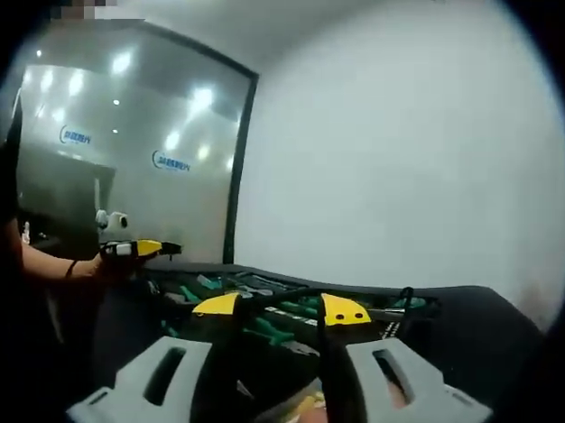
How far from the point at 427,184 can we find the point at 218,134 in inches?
46.83

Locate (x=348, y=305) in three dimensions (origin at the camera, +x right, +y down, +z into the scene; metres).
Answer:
(0.035, 0.049, 0.087)

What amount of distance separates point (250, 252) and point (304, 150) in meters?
0.61

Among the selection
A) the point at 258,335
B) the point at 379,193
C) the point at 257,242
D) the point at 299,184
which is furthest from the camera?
the point at 257,242

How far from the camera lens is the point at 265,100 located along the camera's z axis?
118.6 cm

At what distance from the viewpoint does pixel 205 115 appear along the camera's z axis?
1077mm

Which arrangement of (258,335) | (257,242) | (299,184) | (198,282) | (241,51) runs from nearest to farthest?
1. (258,335)
2. (198,282)
3. (299,184)
4. (257,242)
5. (241,51)

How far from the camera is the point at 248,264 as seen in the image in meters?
1.02

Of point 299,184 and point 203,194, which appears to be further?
point 203,194

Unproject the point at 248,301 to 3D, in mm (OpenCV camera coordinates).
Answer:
(-57, 153, 294)

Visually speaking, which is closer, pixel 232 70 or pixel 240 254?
pixel 240 254

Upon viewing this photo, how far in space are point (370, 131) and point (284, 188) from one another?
1.555 feet

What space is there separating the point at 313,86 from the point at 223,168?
749mm

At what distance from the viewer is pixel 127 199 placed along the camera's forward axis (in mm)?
742

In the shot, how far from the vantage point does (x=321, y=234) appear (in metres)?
0.73

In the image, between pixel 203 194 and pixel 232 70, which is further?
pixel 232 70

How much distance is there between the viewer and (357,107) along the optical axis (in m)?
0.68

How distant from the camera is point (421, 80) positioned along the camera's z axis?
47.0cm

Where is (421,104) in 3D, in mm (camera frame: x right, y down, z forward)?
(517, -395, 480)

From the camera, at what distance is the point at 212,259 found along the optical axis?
1085 mm

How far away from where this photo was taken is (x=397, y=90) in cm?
55.1

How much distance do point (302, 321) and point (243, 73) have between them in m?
1.75

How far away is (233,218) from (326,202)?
25.38 inches
